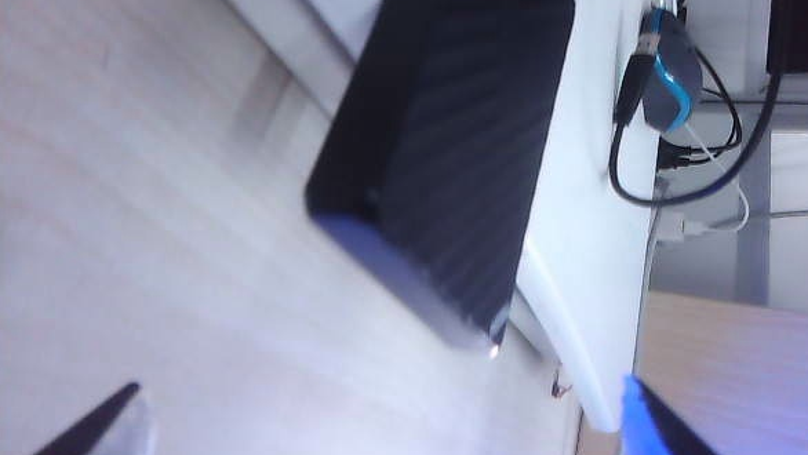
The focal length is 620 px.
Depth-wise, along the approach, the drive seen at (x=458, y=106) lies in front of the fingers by 5 centimetres.
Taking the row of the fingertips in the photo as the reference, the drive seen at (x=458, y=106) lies above it.
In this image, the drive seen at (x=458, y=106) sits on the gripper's right.
